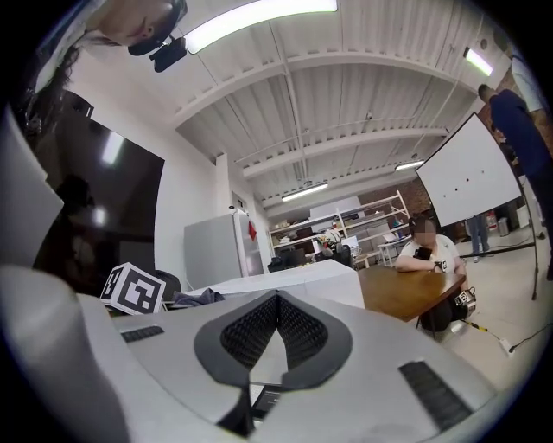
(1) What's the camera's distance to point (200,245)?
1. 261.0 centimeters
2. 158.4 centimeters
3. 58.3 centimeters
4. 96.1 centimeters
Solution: 4
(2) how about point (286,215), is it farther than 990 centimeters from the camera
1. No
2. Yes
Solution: 1
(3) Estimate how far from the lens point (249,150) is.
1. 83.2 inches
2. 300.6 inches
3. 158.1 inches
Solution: 1
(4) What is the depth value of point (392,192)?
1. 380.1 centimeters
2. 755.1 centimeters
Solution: 1
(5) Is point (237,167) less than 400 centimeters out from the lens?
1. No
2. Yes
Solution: 2
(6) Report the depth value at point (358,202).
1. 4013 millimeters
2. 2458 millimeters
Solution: 1
